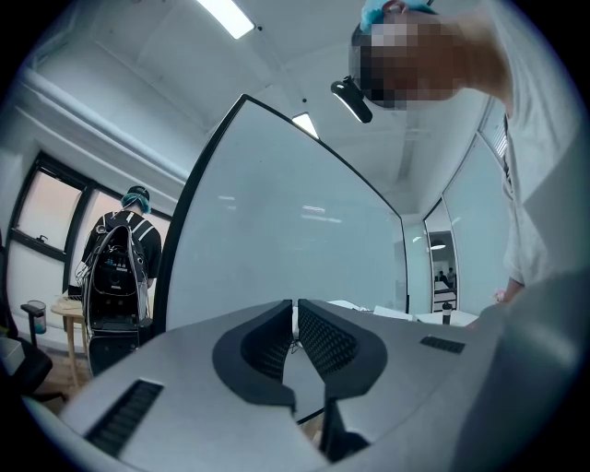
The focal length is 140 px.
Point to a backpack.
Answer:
(120,267)

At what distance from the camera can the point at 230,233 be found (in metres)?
0.229

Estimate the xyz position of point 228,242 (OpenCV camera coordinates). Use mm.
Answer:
(-115, 14, 224)

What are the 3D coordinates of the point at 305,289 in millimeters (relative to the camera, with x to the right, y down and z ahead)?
(23, 122, 301)

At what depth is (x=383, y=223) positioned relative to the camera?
65.0 cm

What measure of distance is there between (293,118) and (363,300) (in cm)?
179.7

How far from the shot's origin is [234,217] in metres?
0.238

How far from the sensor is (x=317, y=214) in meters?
0.367

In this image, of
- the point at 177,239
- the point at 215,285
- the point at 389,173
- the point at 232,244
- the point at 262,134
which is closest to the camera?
the point at 177,239

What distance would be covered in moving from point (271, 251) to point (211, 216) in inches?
5.02

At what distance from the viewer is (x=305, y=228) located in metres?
0.333

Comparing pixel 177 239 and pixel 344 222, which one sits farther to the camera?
pixel 344 222

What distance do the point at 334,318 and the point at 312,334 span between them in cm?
2.6

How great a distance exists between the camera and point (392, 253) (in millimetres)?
677

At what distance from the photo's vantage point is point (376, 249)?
1.811 feet

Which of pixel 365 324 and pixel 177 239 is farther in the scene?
pixel 177 239

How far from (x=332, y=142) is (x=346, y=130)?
0.316 m

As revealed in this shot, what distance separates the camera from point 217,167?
0.229m
